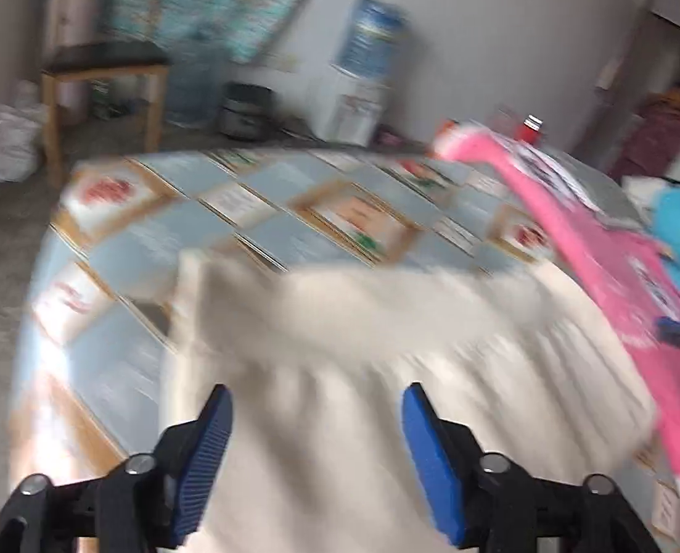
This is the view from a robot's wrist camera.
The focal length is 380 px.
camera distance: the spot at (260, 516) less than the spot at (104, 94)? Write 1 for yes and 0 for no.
1
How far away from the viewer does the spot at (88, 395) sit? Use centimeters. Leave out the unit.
20.1
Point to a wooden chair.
(101, 67)
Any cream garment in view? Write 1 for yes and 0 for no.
1
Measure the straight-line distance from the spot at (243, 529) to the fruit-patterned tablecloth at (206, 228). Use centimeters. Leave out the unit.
28.1
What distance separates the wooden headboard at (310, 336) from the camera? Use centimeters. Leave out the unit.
Wooden headboard not found
